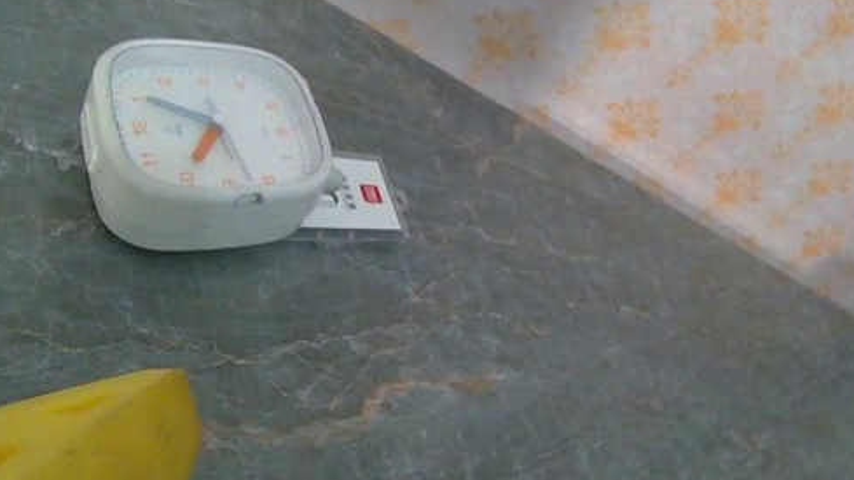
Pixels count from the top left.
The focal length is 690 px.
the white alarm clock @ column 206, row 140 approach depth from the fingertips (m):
0.19
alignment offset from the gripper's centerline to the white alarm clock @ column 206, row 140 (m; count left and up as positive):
[+0.14, -0.05]
